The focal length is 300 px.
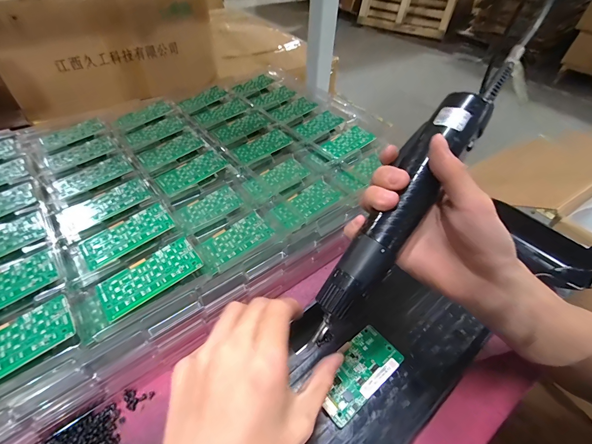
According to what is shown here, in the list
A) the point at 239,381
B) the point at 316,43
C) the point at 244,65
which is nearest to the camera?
the point at 239,381

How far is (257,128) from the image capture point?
1.711 ft

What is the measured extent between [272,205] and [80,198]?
9.49 inches

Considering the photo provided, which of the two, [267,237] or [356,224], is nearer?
[356,224]

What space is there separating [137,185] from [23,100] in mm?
661

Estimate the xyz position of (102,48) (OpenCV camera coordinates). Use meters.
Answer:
(-0.521, -0.468, 0.815)

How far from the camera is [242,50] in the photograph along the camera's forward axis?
1.587 meters

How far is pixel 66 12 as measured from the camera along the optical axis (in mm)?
735

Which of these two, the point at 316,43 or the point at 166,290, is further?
the point at 316,43

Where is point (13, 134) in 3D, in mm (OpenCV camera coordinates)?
(-448, -139, 481)

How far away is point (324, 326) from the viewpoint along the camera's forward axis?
0.745ft

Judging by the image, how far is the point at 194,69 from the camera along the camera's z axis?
97.9 centimetres

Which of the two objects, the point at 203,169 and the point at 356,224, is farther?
the point at 203,169

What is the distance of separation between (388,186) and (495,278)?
0.333 feet

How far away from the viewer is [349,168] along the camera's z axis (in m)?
0.452

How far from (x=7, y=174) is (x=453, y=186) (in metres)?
0.534

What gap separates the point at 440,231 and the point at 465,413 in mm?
189

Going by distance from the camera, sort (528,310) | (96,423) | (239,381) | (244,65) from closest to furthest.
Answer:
(239,381) < (528,310) < (96,423) < (244,65)

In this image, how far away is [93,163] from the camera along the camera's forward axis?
430mm

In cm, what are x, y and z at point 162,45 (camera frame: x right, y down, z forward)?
(-39.1, -51.9, 88.8)

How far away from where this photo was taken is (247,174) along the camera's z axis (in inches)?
17.21

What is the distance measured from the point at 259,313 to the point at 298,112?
447 mm

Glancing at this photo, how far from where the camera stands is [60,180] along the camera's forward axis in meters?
0.403
